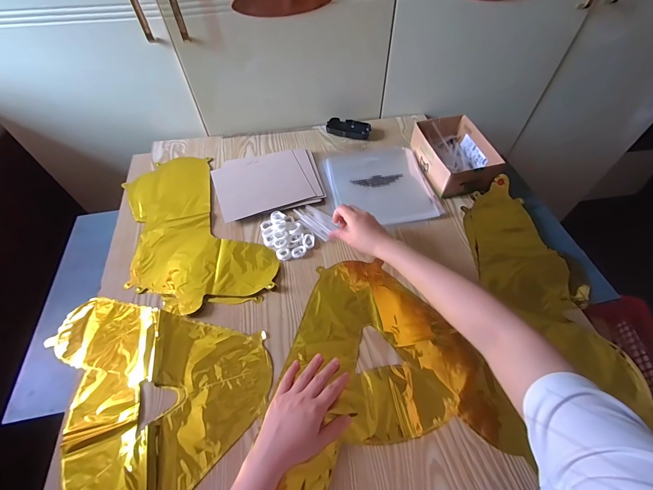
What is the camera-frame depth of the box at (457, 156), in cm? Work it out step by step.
Edge pixels: (424, 120), (483, 191)
Physical span parallel to the image plane ~ 20.1 cm
Span in pixels = sqrt((483 - 424)**2 + (191 - 120)**2) = 92 px
Focal length ~ 310 px
Depth = focal length * physical span / span in pixels = 310 * 20.1 / 92 = 67.7 cm
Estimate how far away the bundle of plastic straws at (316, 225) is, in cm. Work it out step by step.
Edge pixels: (294, 209), (328, 238)
Physical span parallel to the image plane ~ 9.1 cm
Span in pixels = sqrt((328 - 294)**2 + (238 - 209)**2) = 45 px
Depth = focal length * physical span / span in pixels = 310 * 9.1 / 45 = 62.7 cm
